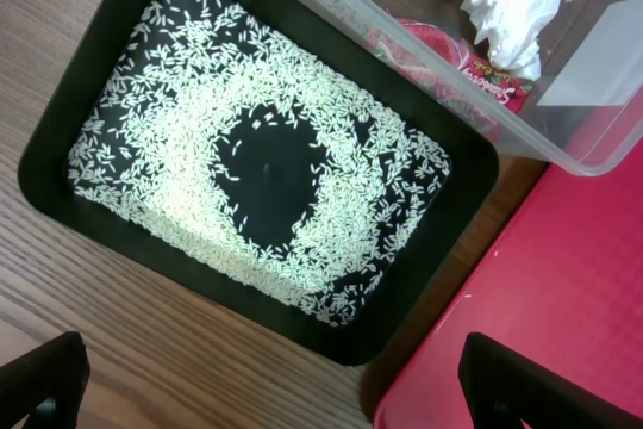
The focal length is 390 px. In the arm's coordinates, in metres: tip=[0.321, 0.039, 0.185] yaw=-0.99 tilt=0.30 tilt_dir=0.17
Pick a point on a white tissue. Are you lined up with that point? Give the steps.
White tissue: pixel (510, 22)
Where the gripper would land: (243, 213)
Offset right in the image ≈ 0.172 m
Offset up in the image ≈ 0.130 m
Image right, in the arm's axes = (cos(yaw), sin(yaw)) = (cos(-0.99), sin(-0.99)) = (0.549, -0.836)
Image up, in the arm's axes = (-sin(yaw), cos(yaw)) = (0.836, 0.549)
Move = offset right × image right + offset up × image up = 0.172 × (0.549, -0.836) + 0.130 × (0.836, 0.549) = (0.203, -0.072) m
New position = tip + move = (0.321, 0.039) + (0.203, -0.072) = (0.524, -0.033) m
Distance to move = √(0.203² + (-0.072)²) = 0.215 m
Lined up (within 0.02 m)? 0.215 ≥ 0.02, so no
